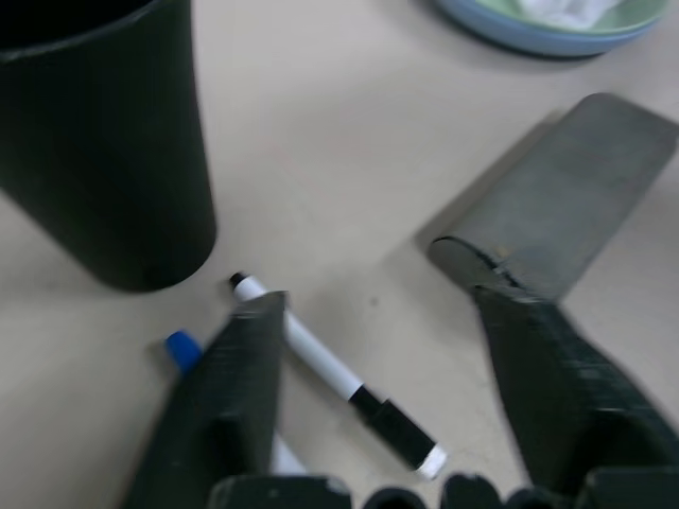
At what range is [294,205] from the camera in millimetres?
215

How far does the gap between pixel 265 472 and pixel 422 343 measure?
0.127 metres

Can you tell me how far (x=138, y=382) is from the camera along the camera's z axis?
162 millimetres

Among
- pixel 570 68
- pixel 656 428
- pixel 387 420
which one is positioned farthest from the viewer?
pixel 570 68

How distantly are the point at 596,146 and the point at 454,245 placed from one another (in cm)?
10.7

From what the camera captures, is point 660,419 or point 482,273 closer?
point 660,419

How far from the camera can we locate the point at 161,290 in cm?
18.4

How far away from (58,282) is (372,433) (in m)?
0.147

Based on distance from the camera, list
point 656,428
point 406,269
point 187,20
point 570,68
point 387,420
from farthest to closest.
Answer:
1. point 570,68
2. point 406,269
3. point 387,420
4. point 187,20
5. point 656,428

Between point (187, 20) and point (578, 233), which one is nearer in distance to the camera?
point (187, 20)

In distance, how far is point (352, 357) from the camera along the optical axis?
18.0 cm

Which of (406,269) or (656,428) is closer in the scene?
(656,428)

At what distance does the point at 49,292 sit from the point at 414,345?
6.26 inches

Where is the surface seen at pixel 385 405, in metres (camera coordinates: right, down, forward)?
(0.017, 0.057, 0.160)

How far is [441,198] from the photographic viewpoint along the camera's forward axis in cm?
22.9

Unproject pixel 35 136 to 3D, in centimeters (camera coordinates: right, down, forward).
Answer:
(-7.0, -2.8, 9.5)

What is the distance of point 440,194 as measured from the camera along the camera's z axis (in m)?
0.231

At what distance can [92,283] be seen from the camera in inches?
7.05

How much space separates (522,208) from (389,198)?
0.218 feet

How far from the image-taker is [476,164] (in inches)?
9.63

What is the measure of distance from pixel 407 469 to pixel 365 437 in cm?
2.0

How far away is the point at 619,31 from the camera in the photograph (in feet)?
0.884

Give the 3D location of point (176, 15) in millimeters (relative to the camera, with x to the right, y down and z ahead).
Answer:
(-39, -58, 99)
